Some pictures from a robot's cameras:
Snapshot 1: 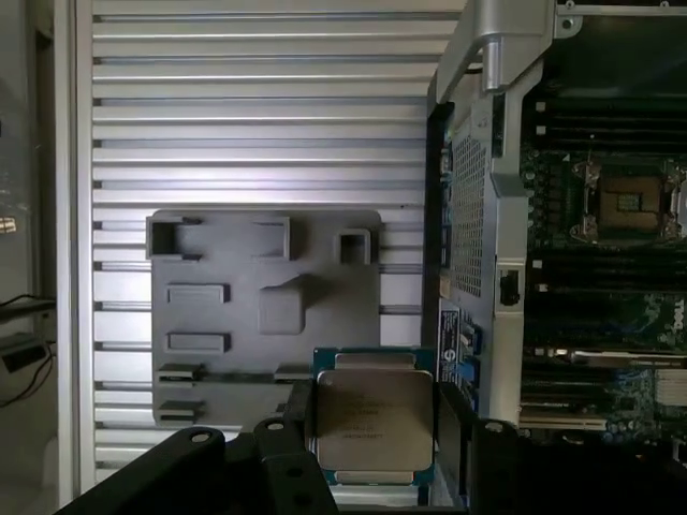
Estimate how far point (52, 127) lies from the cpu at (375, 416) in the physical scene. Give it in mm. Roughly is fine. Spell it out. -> One thousand four hundred ninety-nine millimetres
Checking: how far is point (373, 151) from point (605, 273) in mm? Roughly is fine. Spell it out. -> Two hundred thirty-six millimetres
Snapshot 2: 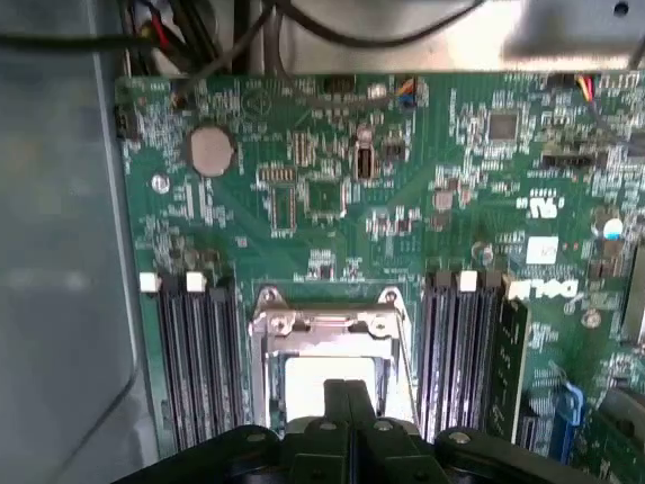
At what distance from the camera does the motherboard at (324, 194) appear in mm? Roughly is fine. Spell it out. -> One hundred ninety-five millimetres
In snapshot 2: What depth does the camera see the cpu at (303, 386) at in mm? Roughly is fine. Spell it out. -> Two hundred eight millimetres
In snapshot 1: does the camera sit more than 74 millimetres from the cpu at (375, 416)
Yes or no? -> Yes
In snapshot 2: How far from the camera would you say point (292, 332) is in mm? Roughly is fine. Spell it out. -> Two hundred four millimetres
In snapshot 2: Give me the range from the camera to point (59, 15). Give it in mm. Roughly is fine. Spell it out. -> One hundred fifty-three millimetres
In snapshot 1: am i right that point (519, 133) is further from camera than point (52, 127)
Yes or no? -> No
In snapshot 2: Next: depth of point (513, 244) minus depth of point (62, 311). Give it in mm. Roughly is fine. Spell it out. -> Forty-five millimetres
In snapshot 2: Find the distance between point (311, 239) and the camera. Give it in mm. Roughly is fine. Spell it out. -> Two hundred millimetres
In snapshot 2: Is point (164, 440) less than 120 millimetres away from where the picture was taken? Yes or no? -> No
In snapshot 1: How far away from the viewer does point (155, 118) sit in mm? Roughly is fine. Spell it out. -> Four hundred two millimetres
